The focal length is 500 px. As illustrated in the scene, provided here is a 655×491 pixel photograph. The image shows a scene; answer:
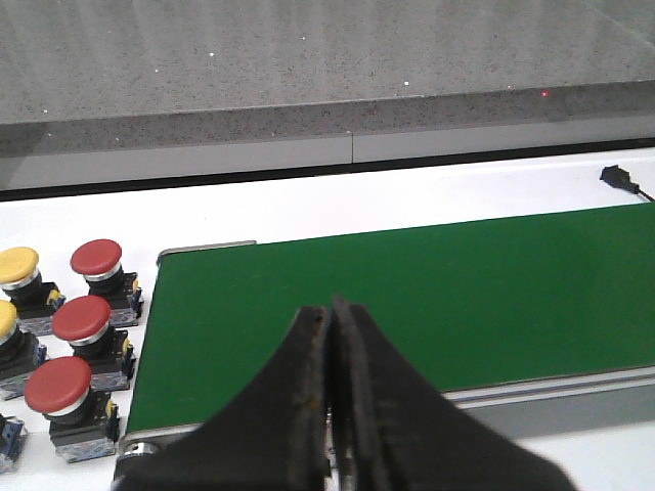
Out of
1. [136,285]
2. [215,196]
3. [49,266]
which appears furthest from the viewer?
[215,196]

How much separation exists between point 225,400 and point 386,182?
0.344 metres

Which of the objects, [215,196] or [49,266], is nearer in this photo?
[49,266]

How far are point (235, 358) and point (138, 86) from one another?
1.252 feet

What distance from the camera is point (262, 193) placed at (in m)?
0.573

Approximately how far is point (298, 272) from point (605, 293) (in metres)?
0.220

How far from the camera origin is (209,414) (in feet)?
0.973

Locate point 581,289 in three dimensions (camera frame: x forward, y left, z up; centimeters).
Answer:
(36.0, -18.0, -4.8)

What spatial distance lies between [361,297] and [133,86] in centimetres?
38.7

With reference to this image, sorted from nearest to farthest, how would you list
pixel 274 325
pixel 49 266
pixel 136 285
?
1. pixel 274 325
2. pixel 136 285
3. pixel 49 266

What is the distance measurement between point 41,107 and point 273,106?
9.86 inches

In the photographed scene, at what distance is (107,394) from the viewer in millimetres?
347

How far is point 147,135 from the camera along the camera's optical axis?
545 millimetres

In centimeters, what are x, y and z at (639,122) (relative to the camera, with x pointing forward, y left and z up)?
(60.1, -36.9, 11.9)

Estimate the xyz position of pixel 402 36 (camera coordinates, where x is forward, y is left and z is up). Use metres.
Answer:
(0.669, -0.098, 0.247)

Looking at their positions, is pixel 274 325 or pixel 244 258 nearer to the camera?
pixel 274 325

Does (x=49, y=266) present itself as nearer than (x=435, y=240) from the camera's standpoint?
No

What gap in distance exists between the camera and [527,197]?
55.2cm

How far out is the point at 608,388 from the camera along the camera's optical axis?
1.028 ft

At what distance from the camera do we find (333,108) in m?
0.539

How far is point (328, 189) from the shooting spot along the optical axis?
57.6 centimetres

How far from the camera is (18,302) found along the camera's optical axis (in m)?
0.404
